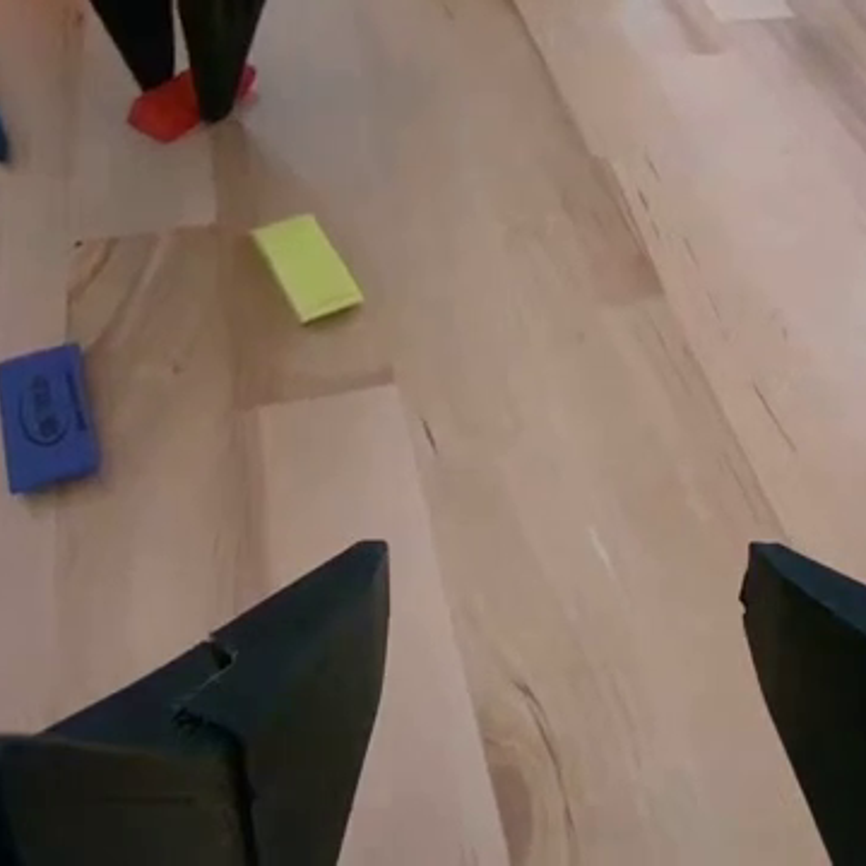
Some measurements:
<question>Moving the blue eraser at 39,381 away from the photo's centre by pulling: which side is the puller on, left or right? Return JSON.</question>
<answer>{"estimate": "left"}</answer>
<question>If the camera image were flipped horizontally, on which side of the blue eraser at 39,381 would the green eraser at 311,275 appear, right or left? Return JSON.</question>
<answer>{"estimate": "left"}</answer>
<question>Taking the gripper as zero, is the green eraser at 311,275's sideways error toward the camera's left or right? Return JSON.</question>
<answer>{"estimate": "left"}</answer>
